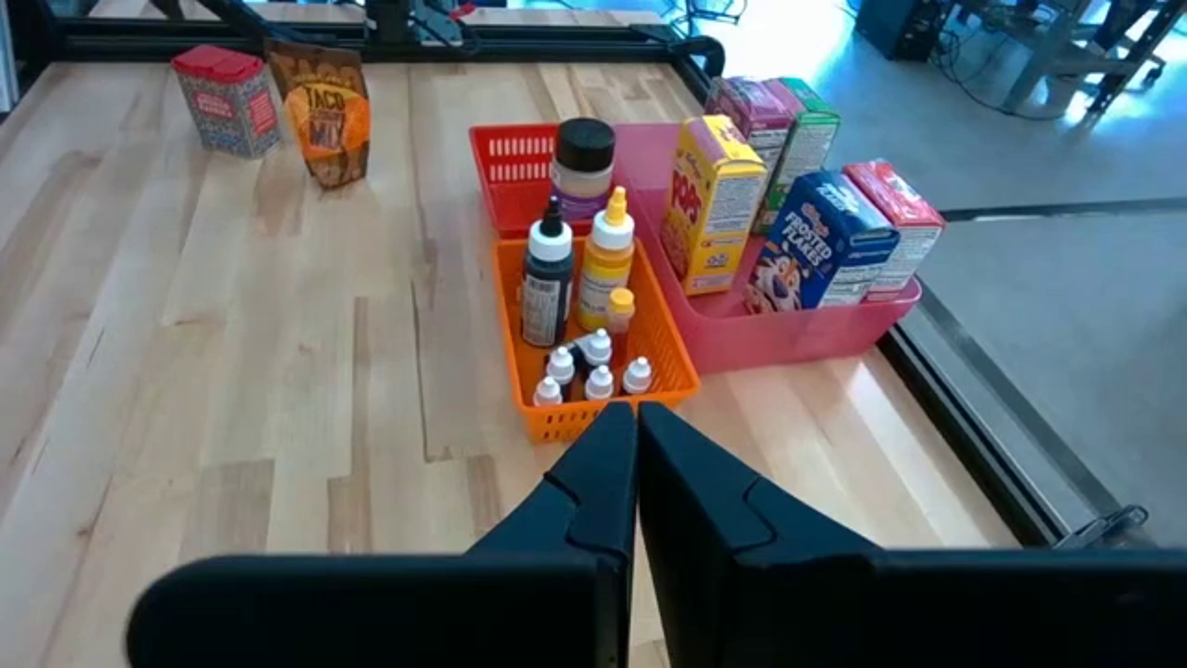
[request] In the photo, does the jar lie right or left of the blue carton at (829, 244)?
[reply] left
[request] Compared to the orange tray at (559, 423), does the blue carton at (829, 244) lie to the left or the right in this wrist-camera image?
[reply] right
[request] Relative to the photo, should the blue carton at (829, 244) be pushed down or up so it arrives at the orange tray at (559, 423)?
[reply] down
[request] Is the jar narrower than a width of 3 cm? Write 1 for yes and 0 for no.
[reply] 0
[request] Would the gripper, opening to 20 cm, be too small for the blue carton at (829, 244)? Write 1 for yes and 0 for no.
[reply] 0
